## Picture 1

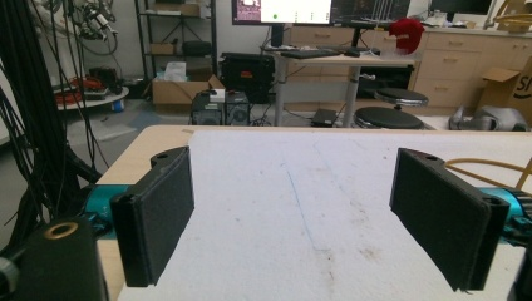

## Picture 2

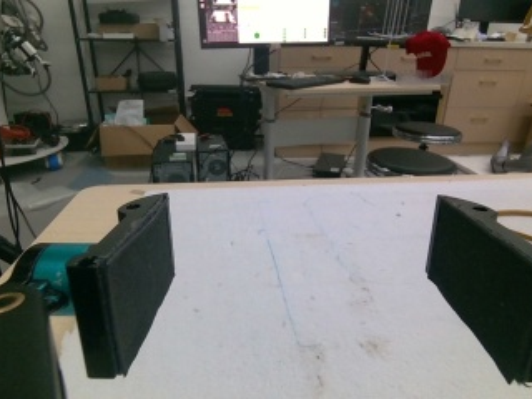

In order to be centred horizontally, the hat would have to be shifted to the left.
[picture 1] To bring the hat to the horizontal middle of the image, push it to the left.
